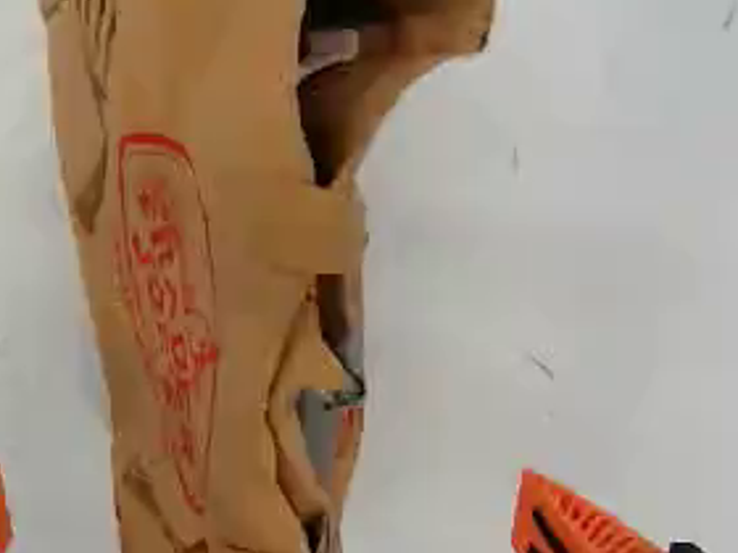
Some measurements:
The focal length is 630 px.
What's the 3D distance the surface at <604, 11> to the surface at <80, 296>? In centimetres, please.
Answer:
40.8 cm.
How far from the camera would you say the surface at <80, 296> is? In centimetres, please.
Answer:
44.7 cm.
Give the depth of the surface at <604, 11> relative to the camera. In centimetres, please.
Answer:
45.8 cm.
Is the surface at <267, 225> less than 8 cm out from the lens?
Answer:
No.
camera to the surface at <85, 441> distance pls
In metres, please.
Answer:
0.471 m.
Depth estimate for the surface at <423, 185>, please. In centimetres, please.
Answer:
46.5 cm.
